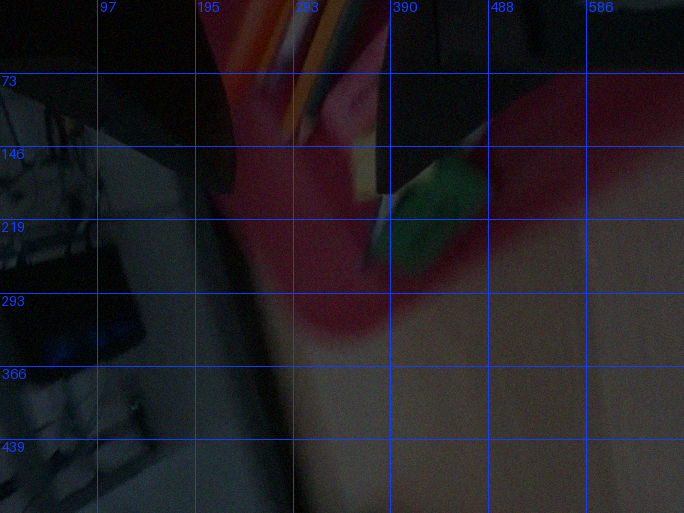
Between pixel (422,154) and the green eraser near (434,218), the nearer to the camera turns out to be pixel (422,154).
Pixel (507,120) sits sixteen centimetres from the camera.
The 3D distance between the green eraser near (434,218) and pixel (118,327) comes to two hundred fourteen centimetres.
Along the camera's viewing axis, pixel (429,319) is twenty centimetres out.
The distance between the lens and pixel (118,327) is two hundred seven centimetres.
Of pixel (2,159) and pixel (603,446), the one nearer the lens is pixel (603,446).
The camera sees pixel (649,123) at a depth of thirteen centimetres.
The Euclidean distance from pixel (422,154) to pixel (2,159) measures two hundred eighty-nine centimetres.
